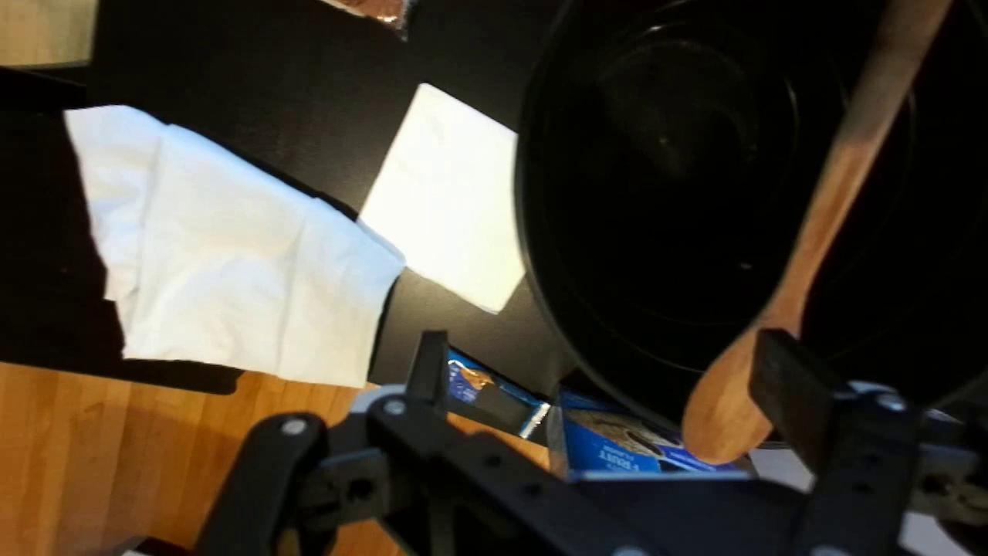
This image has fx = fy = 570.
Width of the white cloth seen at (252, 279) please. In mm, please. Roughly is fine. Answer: approx. 284 millimetres
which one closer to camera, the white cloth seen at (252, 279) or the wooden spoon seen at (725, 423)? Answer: the wooden spoon
